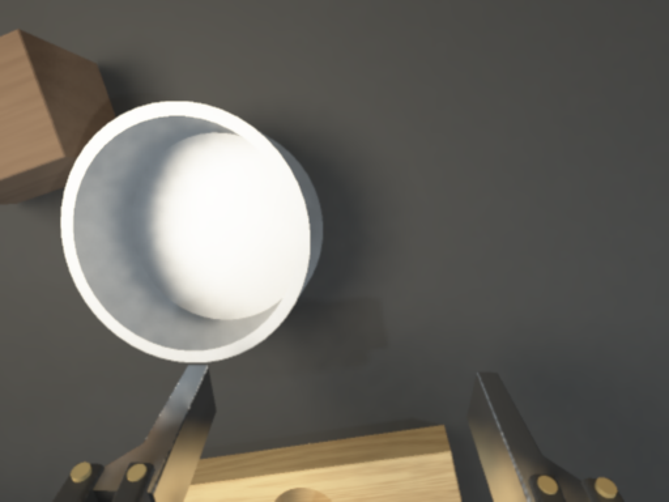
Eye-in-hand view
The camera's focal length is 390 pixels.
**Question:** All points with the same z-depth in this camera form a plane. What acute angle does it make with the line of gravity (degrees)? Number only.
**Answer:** 79

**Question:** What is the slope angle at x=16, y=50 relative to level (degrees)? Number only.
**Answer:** 1

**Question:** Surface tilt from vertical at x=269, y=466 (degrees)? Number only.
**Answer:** 0

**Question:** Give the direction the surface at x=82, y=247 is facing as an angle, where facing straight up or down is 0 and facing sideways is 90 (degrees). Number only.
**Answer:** 88

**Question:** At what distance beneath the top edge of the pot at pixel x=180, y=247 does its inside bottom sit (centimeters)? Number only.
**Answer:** 3.7

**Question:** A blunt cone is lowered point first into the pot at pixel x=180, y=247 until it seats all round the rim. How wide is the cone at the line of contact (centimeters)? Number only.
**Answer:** 9.5

